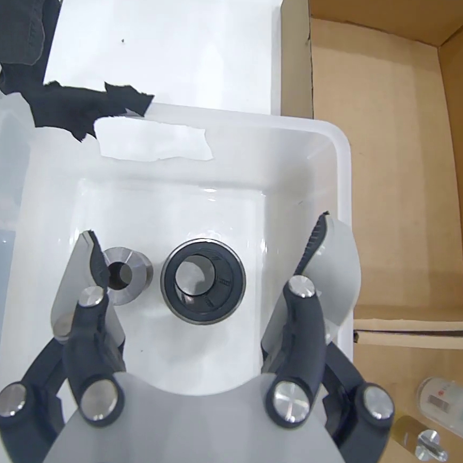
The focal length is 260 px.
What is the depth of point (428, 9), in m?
0.239
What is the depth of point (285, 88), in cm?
23.8
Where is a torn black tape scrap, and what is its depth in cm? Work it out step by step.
Position in the image: (72, 109)
Endpoints: (31, 110), (145, 113)
Span in pixels = sqrt((145 - 31)^2 + (113 - 110)^2) = 114 px
True span: about 6.1 cm
Distance from the camera = focal length * true span / span in pixels = 260 * 6.1 / 114 = 13.9 cm
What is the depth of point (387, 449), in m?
0.210
